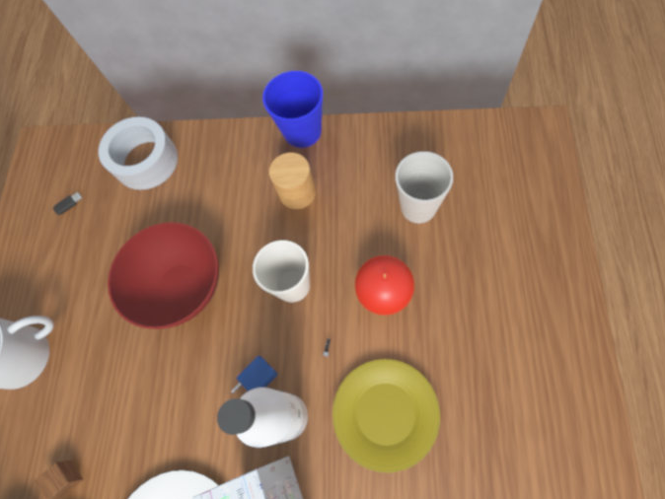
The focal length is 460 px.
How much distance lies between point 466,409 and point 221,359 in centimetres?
34.5

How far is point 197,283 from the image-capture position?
693 millimetres

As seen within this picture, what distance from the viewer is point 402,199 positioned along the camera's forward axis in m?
0.639

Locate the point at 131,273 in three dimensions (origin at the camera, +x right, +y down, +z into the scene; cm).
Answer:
(-29.4, 3.6, 68.3)

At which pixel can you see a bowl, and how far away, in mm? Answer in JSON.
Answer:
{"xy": [163, 276], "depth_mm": 703}

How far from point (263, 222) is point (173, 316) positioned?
0.193 m

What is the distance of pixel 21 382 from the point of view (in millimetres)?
654

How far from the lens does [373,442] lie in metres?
0.590

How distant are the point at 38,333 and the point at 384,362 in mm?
491

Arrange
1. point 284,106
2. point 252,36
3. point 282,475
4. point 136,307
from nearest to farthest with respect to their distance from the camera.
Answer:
point 282,475 → point 136,307 → point 284,106 → point 252,36

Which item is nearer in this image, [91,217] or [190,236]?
[190,236]

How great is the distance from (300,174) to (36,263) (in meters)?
0.442

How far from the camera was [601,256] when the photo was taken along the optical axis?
4.142ft

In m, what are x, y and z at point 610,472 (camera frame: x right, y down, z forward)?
(0.349, 0.281, 0.552)

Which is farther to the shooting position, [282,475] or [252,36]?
[252,36]

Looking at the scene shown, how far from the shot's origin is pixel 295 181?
662mm

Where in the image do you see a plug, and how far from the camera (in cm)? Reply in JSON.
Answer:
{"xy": [256, 375], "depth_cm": 62.1}

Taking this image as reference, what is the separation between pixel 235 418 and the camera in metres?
0.401

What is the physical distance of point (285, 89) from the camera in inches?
28.60
